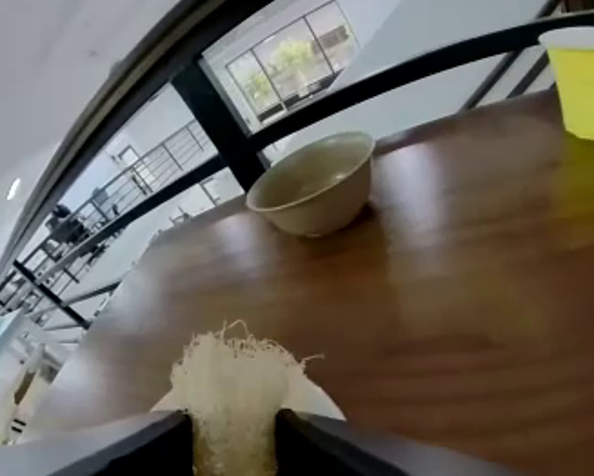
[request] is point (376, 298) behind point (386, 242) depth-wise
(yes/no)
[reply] no
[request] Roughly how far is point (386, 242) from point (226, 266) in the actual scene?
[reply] 6.0 in
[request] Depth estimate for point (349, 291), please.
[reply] 7.1 in
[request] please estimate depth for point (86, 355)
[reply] 10.3 in
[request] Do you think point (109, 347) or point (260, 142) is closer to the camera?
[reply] point (109, 347)
